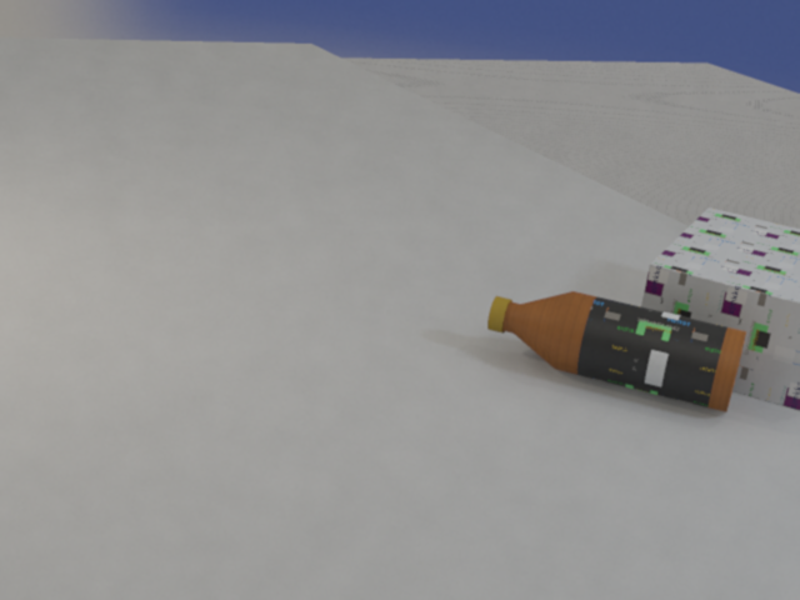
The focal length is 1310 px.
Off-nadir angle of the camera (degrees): 69 degrees
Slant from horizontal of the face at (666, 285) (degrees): 90 degrees
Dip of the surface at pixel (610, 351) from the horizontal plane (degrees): 83 degrees
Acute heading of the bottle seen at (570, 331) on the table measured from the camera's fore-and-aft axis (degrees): 73 degrees
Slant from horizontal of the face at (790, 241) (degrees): 0 degrees
